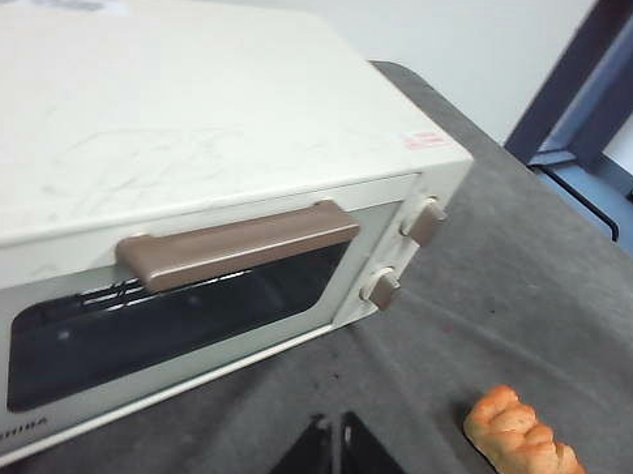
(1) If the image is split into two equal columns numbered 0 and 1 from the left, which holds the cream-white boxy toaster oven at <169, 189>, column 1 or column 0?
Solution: column 0
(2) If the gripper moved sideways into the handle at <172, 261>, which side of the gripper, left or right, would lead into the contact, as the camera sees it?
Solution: left
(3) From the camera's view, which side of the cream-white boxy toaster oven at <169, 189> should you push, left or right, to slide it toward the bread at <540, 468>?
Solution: left
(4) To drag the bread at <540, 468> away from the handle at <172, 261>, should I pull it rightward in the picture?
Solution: yes
